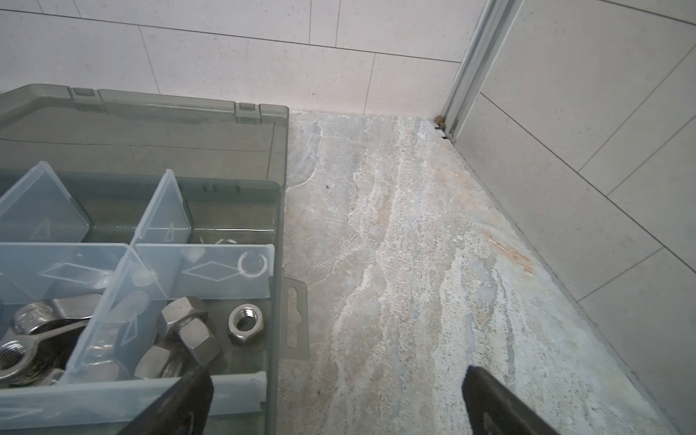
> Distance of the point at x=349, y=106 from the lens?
roughly 44.0 cm
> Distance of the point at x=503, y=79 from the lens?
roughly 38.7 cm
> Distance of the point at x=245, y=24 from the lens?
roughly 34.3 cm
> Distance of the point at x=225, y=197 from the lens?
roughly 19.4 cm
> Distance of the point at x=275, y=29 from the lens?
roughly 35.2 cm
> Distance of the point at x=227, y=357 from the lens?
roughly 14.7 cm
